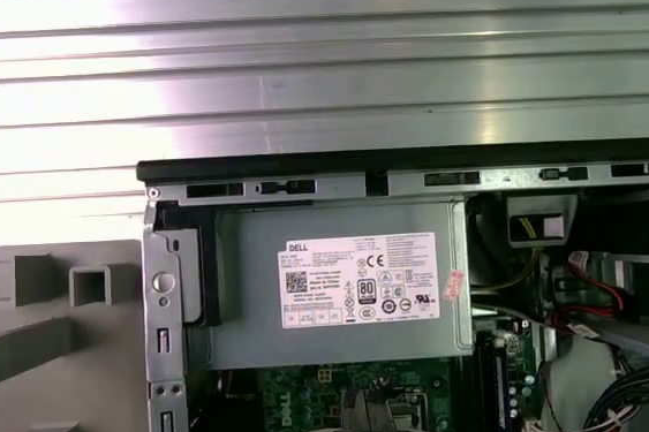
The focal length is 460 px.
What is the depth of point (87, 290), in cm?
34.4
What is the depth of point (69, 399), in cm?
36.7
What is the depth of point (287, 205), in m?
0.22
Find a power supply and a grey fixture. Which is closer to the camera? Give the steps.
Power supply: pixel (339, 286), depth ≈ 22.4 cm
Grey fixture: pixel (37, 340), depth ≈ 33.0 cm
Depths: 22.4 < 33.0
Closer: power supply
